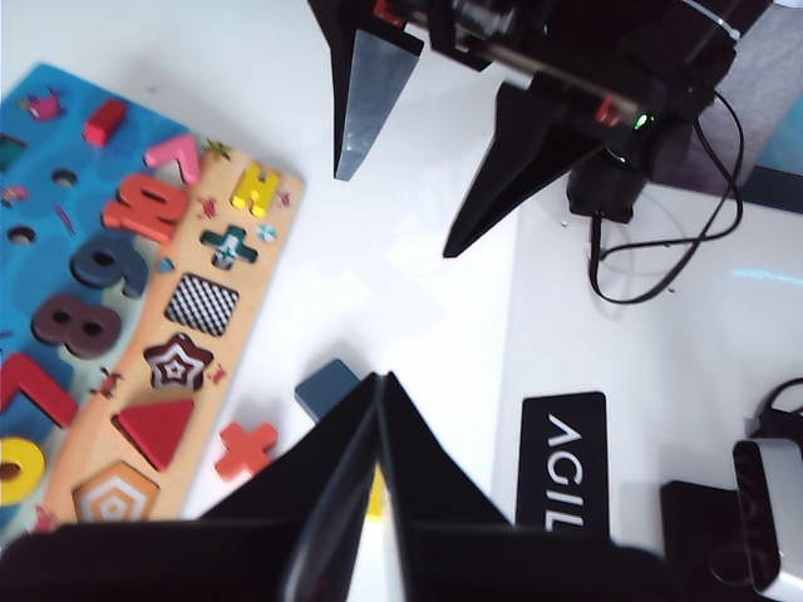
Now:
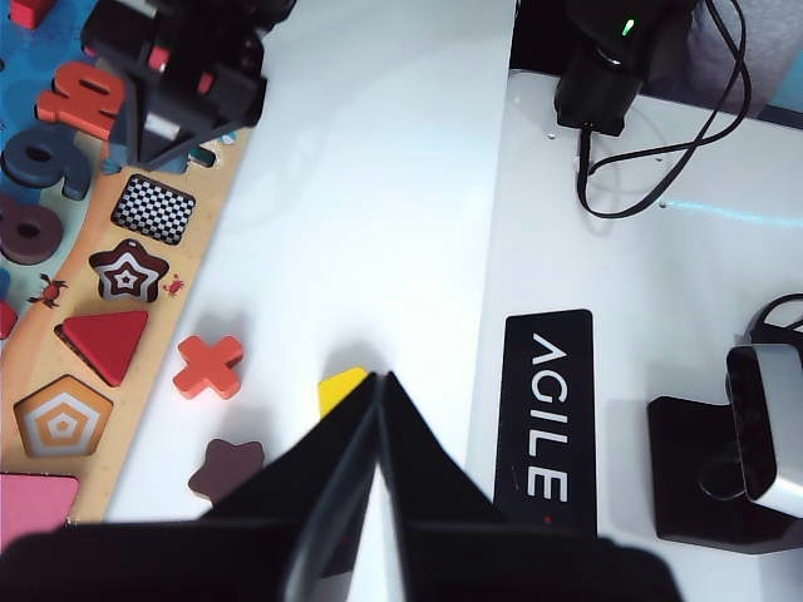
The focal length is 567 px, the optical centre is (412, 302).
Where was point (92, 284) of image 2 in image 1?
[145, 375]
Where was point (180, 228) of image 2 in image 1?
[224, 321]
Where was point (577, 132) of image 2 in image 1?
[589, 220]
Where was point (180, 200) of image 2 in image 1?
[225, 294]
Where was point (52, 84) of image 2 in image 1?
[116, 195]
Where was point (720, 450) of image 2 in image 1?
[733, 536]
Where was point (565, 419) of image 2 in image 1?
[580, 501]
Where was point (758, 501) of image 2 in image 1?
[764, 592]
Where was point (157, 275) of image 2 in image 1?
[202, 365]
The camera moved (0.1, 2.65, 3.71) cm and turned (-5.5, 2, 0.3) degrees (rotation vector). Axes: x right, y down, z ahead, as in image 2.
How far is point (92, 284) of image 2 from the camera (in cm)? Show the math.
Match in image 1: (145, 375)
Lens distortion: small
Corrected for the turn = (145, 375) rotated by (5.5, -2, -0.3) degrees = (123, 322)
Shift in y = 322 - 284 = 38 px
Pixels from centre = 322 - 302 = 20 px
Depth = (focal length × move down - pixels from centre × move ahead) / shift = (567 × 2.65 - 20 × 3.71) / 38 = (1502.55 - 74.2) / 38 = 1428.35 / 38 = 37.6 cm
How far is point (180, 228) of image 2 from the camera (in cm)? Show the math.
Match in image 1: (224, 321)
Lens distortion: small
Corrected for the turn = (224, 321) rotated by (5.5, -2, -0.3) degrees = (201, 267)
Shift in y = 267 - 228 = 39 px
Pixels from centre = 267 - 302 = -35 px
Depth = (focal length × move down - pixels from centre × move ahead) / shift = (567 × 2.65 - (-35) × 3.71) / 39 = (1502.55 - (-129.85)) / 39 = 1632.4 / 39 = 41.9 cm
